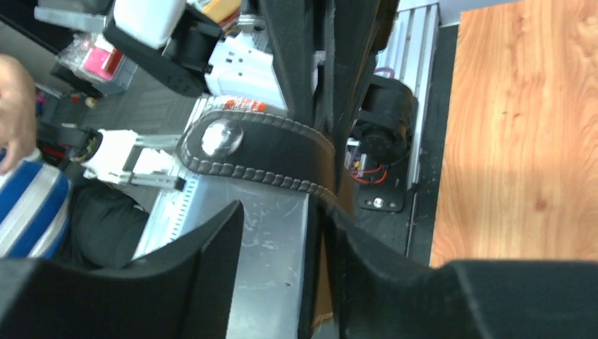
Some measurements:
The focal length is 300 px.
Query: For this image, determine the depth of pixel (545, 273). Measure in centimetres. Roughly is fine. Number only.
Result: 3
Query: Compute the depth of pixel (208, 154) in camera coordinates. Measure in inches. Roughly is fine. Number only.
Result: 5
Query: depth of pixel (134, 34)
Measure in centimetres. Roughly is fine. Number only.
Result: 34
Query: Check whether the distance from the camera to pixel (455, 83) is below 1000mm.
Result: yes
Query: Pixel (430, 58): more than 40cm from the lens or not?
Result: yes
